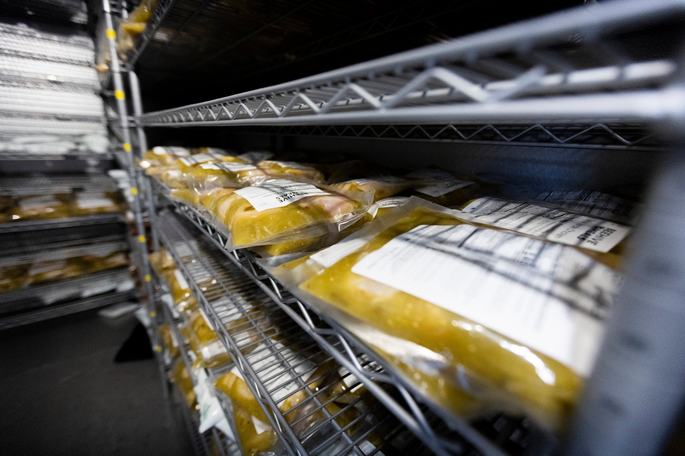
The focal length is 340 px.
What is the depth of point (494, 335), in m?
0.29
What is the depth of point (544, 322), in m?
0.29
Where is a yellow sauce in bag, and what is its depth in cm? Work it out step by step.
Location: (449, 335)
Endpoints: (334, 264), (568, 415)
Span in pixels = √((568 − 334)² + (415 − 264)²) = 278 px
True span ≈ 24.2 cm
Distance = focal length × true span ÷ span in pixels = 340 × 24.2 ÷ 278 = 29.6 cm
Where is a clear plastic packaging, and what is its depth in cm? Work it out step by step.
Location: (466, 309)
Endpoints: (274, 268), (597, 348)
Span in pixels = √((597 − 274)² + (348 − 268)²) = 333 px
True span ≈ 31.5 cm
Distance = focal length × true span ÷ span in pixels = 340 × 31.5 ÷ 333 = 32.2 cm
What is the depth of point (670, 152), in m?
0.19
